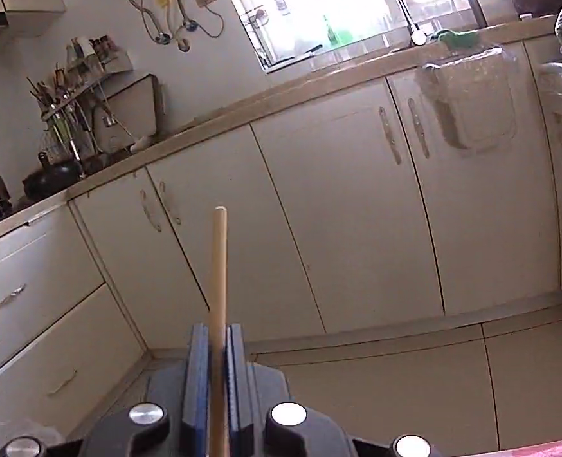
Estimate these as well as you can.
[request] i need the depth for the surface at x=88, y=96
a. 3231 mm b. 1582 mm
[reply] b
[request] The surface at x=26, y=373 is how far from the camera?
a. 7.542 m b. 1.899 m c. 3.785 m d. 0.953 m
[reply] d
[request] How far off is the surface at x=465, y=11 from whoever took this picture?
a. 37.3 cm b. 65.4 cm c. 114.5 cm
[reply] c
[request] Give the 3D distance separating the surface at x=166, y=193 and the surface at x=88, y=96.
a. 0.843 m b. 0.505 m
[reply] a
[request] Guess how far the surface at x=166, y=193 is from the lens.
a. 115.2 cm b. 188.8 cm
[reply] a
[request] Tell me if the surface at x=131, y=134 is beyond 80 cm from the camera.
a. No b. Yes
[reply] b
